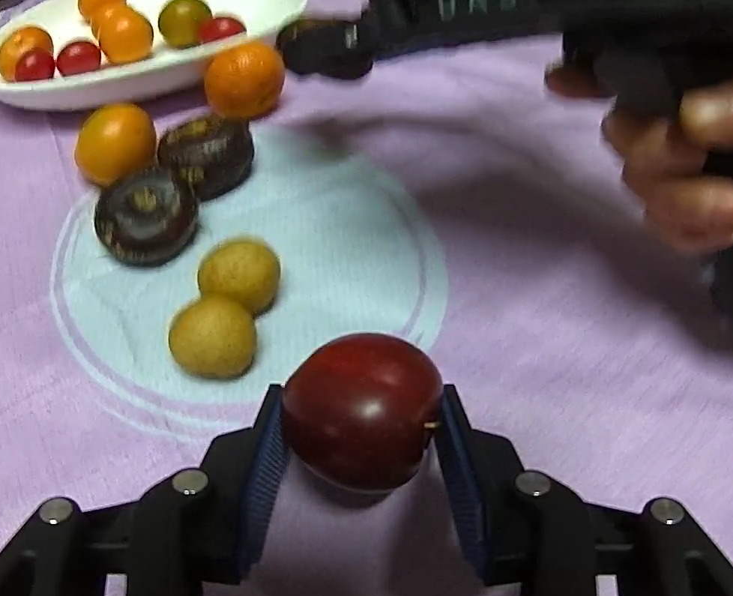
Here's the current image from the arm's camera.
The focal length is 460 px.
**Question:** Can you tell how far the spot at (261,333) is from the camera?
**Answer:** 152 mm

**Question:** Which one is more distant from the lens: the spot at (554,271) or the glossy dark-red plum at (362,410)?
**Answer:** the spot at (554,271)

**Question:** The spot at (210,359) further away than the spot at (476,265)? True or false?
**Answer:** false

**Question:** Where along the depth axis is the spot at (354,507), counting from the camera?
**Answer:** 122 mm

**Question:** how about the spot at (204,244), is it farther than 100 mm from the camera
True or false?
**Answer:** true

